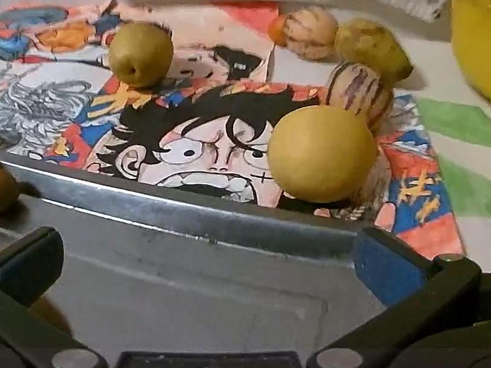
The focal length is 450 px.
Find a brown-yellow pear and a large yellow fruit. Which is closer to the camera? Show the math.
Brown-yellow pear: pixel (141, 48), depth ≈ 35.4 cm
Large yellow fruit: pixel (322, 154), depth ≈ 23.5 cm
Comparison: 23.5 < 35.4
Closer to the camera: large yellow fruit
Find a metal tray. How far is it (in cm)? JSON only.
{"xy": [164, 271], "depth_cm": 21.5}
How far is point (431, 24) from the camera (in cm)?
45.0
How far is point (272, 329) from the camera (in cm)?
18.4
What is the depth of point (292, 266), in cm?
21.3
